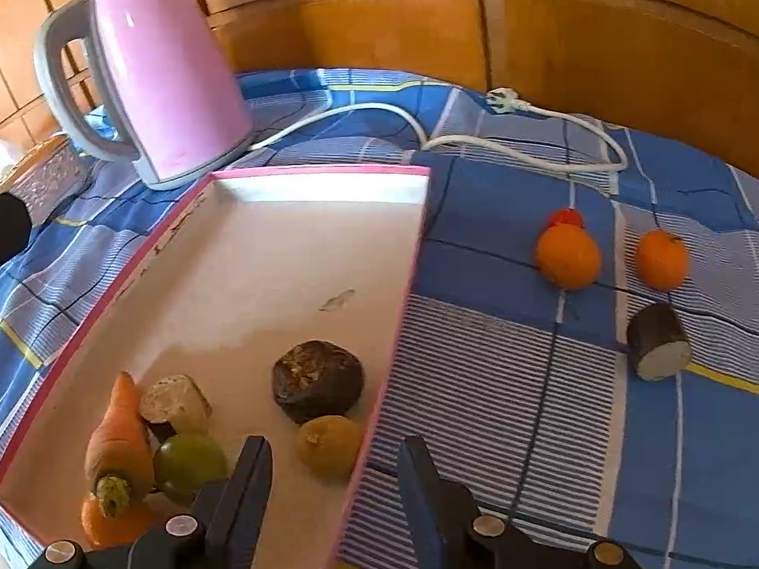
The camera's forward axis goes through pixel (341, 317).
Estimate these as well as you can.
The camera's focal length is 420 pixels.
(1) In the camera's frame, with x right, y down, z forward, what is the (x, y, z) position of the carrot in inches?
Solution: (-3.3, 1.6, 5.6)
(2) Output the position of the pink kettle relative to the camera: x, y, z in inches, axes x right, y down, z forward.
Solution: (-6.8, -9.4, 11.7)
